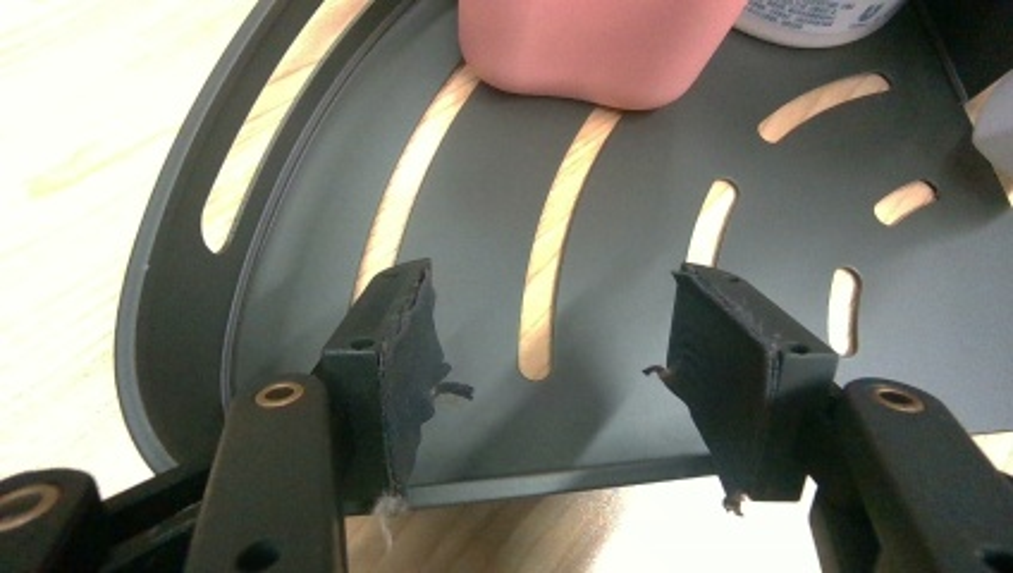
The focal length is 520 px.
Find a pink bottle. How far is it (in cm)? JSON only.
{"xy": [610, 53], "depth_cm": 12.8}
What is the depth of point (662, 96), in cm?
14.0
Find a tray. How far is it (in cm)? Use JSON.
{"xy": [230, 313], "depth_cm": 11.6}
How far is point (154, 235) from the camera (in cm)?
8.2
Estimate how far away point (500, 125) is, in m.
0.145
